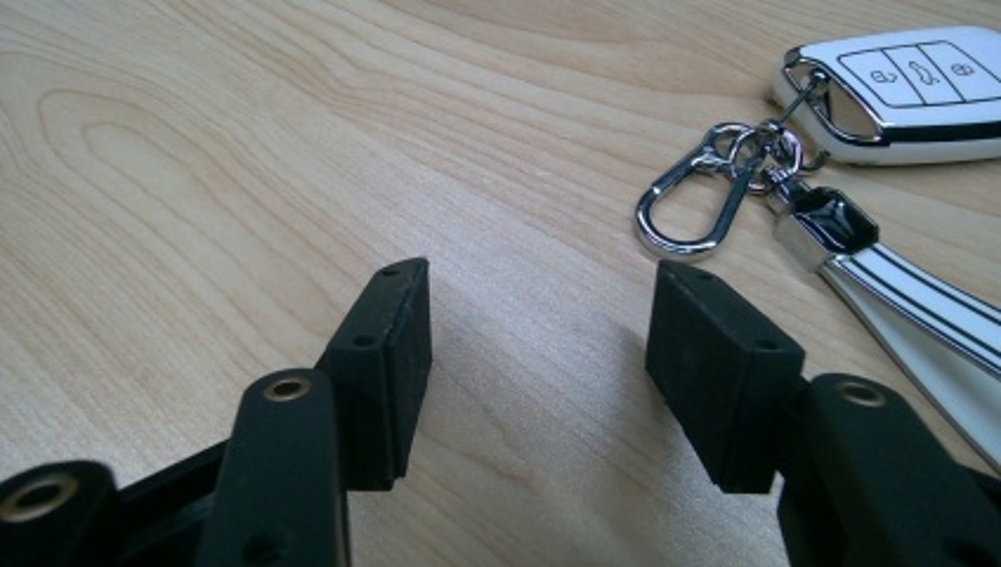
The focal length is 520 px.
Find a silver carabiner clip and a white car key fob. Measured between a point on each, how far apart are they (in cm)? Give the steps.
Silver carabiner clip: at (707, 159), depth ≈ 13.1 cm
White car key fob: at (903, 107), depth ≈ 12.7 cm
Gap across the image ≈ 4.9 cm
Depth gap = 13.1 - 12.7 = 0.4 cm
Total distance = √(gap across the image² + depth gap²) = √(4.9² + 0.4²) = 4.9 cm
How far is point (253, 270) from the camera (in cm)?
11.9
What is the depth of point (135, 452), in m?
0.099
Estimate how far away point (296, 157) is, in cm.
13.7
